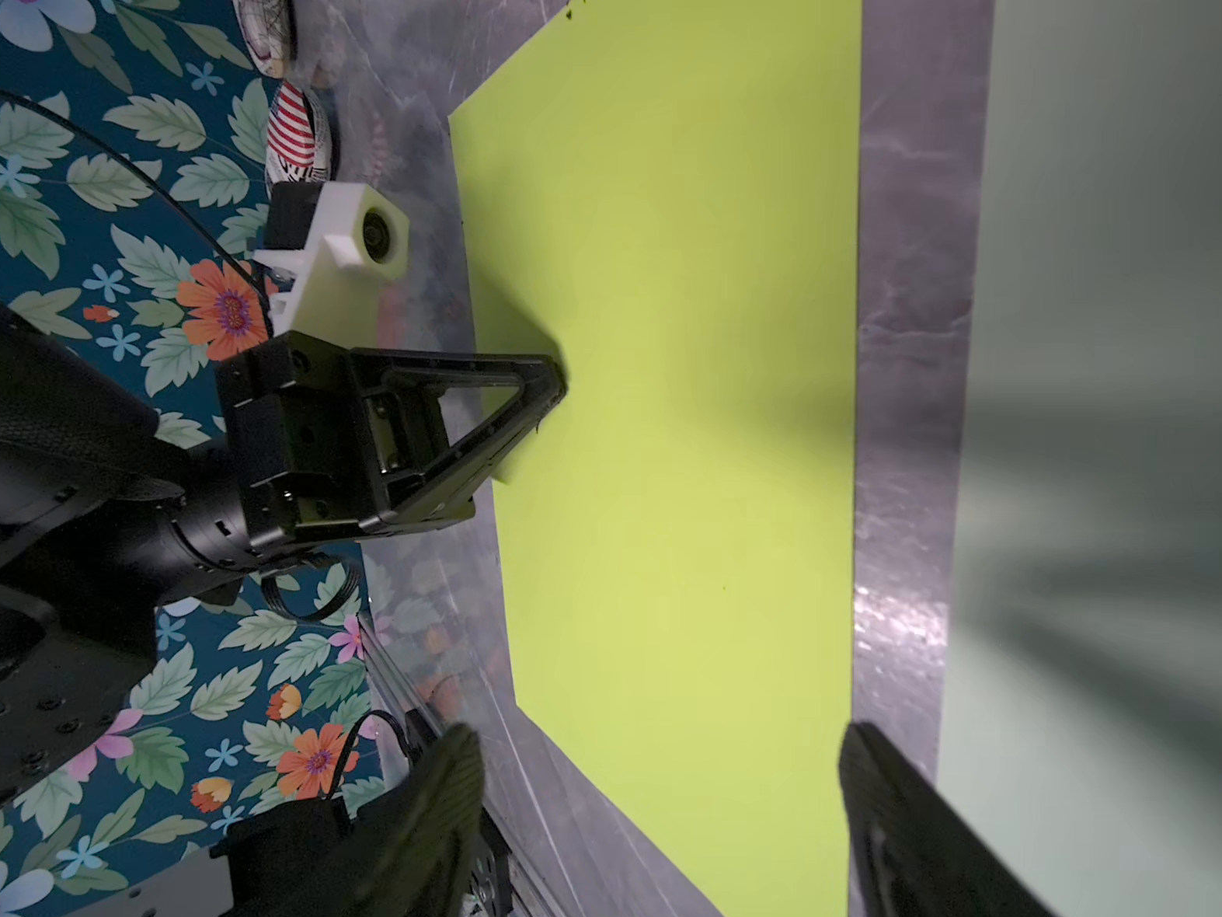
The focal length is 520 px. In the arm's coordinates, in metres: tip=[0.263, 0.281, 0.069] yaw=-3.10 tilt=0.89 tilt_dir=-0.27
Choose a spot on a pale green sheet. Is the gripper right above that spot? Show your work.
Pale green sheet: at (1168, 322)
Going straight down, the gripper lands at: (649, 752)
Offset right in the picture: about 0.050 m
Offset up in the picture: about 0.072 m
Picture right, in the arm's axes = (cos(yaw), sin(yaw)) = (cos(-3.10), sin(-3.10)) = (-0.999, -0.042)
Picture up, in the arm's axes = (-sin(yaw), cos(yaw)) = (0.042, -0.999)
Move = offset right * picture right + offset up * picture up = 0.050 * (-0.999, -0.042) + 0.072 * (0.042, -0.999) = (-0.047, -0.074) m
Goal = tip + move = (0.263, 0.281) + (-0.047, -0.074) = (0.216, 0.207) m
Length of the move = sqrt((-0.047)^2 + (-0.074)^2) = 0.088 m
Lined up (within 0.02 m)? 0.088 >= 0.02, so no
